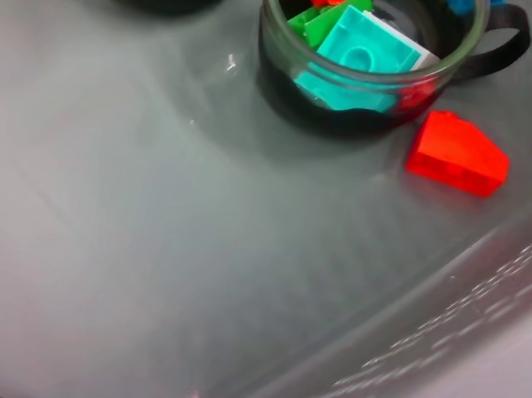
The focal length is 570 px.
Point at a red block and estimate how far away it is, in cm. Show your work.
Location: (453, 154)
Edge pixels: (416, 137), (507, 169)
Size in the image = sqrt((507 - 416)^2 + (169 - 137)^2) = 96 px
Real size ≈ 3.5 cm
Depth = focal length * real size / size in the image = 570 * 3.5 / 96 = 20.8 cm
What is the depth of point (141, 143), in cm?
23.2
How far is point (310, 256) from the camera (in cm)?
21.3
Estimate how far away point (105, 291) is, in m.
0.209
